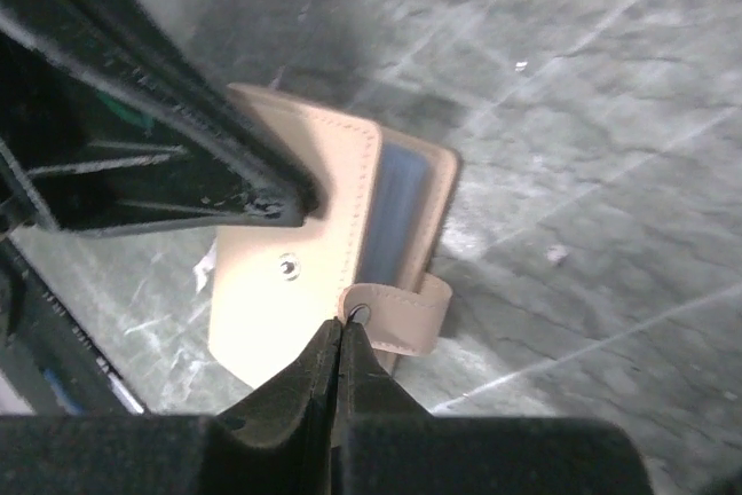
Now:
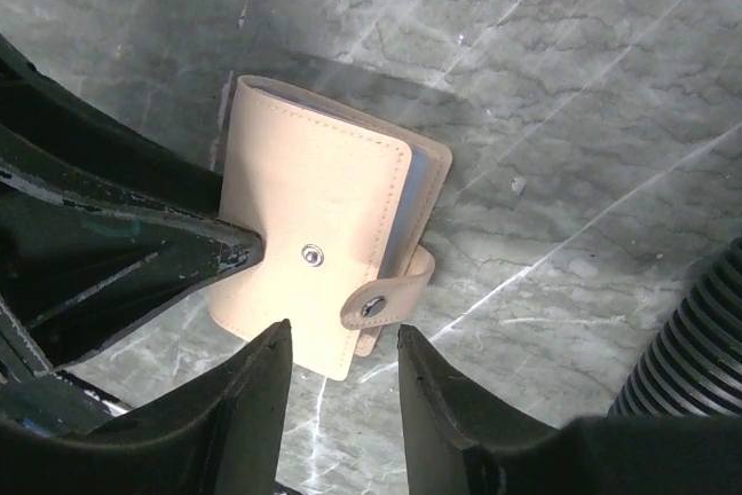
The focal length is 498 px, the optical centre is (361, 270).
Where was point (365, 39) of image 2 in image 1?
[417, 52]
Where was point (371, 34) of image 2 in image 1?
[424, 48]
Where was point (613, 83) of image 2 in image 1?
[701, 150]
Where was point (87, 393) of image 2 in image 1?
[98, 362]
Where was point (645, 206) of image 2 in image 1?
[719, 323]
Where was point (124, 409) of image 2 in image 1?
[124, 389]
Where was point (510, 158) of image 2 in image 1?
[553, 220]
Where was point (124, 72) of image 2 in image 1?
[192, 53]
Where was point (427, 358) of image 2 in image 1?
on the gripper
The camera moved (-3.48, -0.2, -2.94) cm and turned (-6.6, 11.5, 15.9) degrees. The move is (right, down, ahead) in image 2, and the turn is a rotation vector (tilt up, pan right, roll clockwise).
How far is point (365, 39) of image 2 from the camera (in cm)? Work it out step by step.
In image 1: (417, 52)
Lens distortion: small
Without the rotation = (417, 52) rotated by (6.6, -11.5, -15.9) degrees = (243, -16)
Parallax in x = 243 − 365 = -122 px
Pixels from centre = 243 − 361 = -118 px
Depth = (focal length × move right − pixels from centre × move ahead) / parallax = (498 × (-3.48) − (-118) × (-2.94)) / (-122) = (-1733.04 − 346.92) / (-122) = -2079.96 / (-122) = 17.0 cm
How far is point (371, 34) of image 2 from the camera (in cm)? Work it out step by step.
In image 1: (424, 48)
Lens distortion: small
Without the rotation = (424, 48) rotated by (6.6, -11.5, -15.9) degrees = (250, -22)
Parallax in x = 250 − 371 = -121 px
Pixels from centre = 250 − 361 = -111 px
Depth = (focal length × move right − pixels from centre × move ahead) / parallax = (498 × (-3.48) − (-111) × (-2.94)) / (-121) = (-1733.04 − 326.34) / (-121) = -2059.38 / (-121) = 17.0 cm
